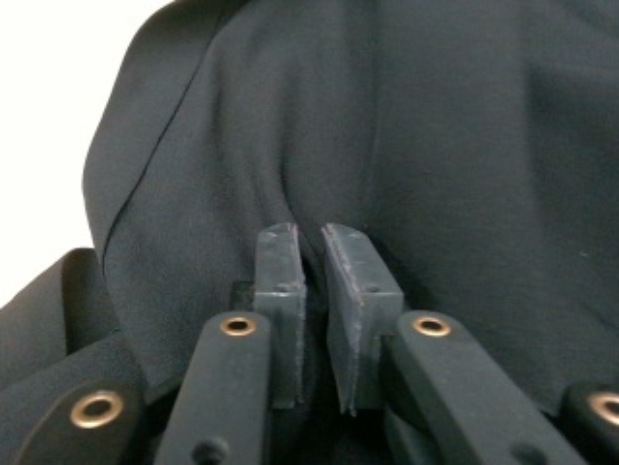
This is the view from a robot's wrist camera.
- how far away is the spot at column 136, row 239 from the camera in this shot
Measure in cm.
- 12.1 centimetres
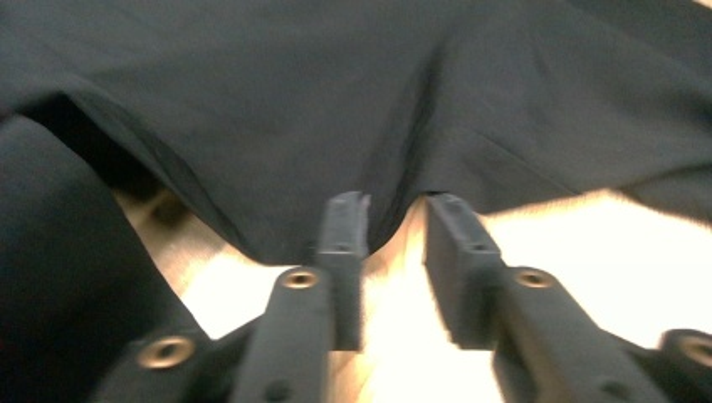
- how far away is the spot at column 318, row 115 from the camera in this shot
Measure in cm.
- 16.9 centimetres
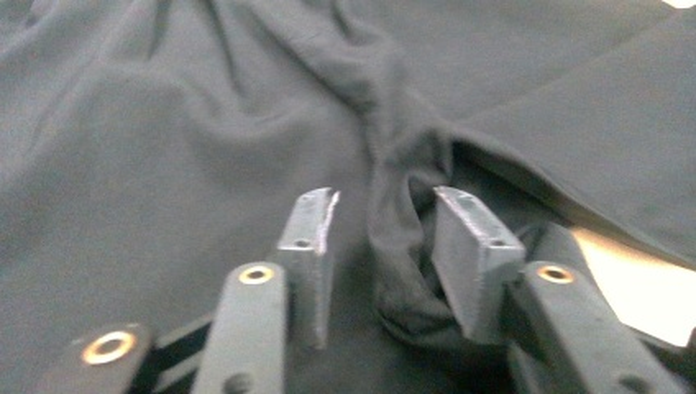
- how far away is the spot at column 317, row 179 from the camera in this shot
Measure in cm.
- 15.4 centimetres
